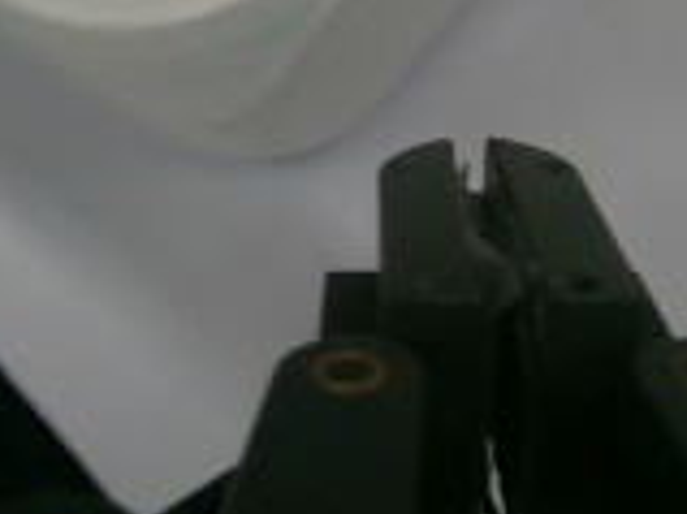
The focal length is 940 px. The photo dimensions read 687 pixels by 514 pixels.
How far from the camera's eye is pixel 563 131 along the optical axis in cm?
15.0

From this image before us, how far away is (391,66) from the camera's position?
6.19 inches

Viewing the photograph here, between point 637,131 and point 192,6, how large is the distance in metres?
0.079

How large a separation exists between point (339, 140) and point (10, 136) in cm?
6.0

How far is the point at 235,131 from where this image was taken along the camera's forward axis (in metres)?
0.159

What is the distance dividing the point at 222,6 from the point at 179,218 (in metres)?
0.038

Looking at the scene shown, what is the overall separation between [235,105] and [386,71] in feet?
0.087

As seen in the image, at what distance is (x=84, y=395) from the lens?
0.525 feet

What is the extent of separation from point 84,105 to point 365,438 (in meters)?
0.118

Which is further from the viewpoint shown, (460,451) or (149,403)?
(149,403)

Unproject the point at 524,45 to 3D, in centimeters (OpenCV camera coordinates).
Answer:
(3.1, -3.6, 15.4)

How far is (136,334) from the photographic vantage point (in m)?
0.158

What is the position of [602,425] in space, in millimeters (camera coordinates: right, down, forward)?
(22, 14, 79)

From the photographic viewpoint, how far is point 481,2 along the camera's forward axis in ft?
0.514

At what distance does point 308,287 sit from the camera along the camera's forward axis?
15.8cm

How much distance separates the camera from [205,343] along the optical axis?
155 mm

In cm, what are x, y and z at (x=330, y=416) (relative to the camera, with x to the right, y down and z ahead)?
(-0.1, 1.1, 6.9)

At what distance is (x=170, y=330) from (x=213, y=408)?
0.015 m

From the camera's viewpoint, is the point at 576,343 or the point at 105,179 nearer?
the point at 576,343

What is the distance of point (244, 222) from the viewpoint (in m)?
0.158

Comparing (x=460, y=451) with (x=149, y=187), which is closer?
(x=460, y=451)
